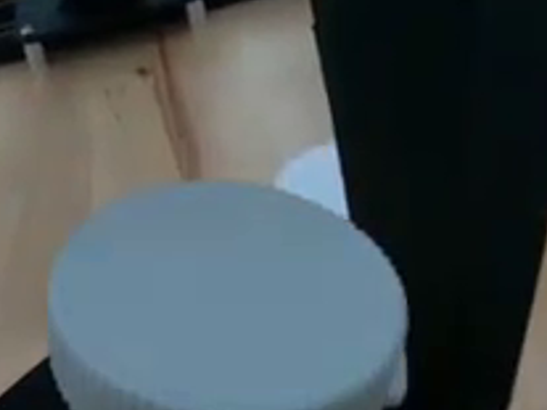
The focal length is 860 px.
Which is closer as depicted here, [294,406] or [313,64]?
[294,406]

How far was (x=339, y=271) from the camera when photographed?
6.9 cm

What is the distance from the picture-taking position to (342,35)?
0.107 metres

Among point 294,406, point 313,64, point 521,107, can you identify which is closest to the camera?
point 294,406

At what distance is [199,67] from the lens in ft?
1.679

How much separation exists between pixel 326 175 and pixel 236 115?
0.596 ft

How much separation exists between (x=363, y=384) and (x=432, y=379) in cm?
2.2

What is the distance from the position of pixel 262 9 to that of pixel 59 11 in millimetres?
132

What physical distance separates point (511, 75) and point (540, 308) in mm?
256

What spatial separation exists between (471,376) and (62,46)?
1.691 feet

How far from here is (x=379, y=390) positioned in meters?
0.065

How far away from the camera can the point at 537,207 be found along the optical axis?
8.4 centimetres

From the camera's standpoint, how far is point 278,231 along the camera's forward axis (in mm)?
71

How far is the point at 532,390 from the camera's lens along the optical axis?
29.5 cm

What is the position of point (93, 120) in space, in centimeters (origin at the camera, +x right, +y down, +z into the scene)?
(-10.3, -4.8, 48.1)

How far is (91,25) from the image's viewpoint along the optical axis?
0.544m

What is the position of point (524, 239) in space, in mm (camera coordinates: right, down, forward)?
(22, 3, 82)

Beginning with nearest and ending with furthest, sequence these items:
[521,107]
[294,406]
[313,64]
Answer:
[294,406]
[521,107]
[313,64]

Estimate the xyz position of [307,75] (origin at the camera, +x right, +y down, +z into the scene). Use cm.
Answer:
(1.6, -7.1, 48.4)

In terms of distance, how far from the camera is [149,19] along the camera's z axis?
0.558m

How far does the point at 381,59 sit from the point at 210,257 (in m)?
0.038

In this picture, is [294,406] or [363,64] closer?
[294,406]
